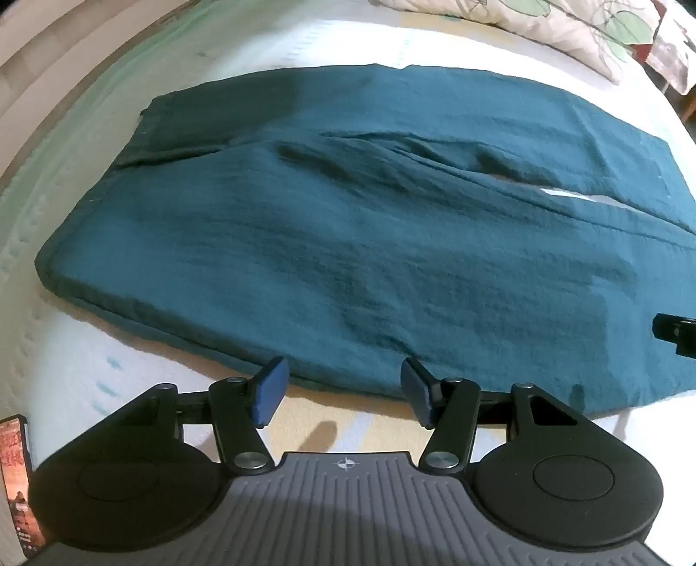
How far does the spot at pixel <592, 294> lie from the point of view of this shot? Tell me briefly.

The spot at pixel <592, 294> sits about 8.7 inches away.

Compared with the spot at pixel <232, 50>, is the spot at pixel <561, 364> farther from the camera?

no

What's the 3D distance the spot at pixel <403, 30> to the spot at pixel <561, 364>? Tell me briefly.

Around 21.4 inches, point to point.

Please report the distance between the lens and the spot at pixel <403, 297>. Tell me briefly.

8.9 inches.

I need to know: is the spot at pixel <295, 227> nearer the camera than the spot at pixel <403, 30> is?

yes

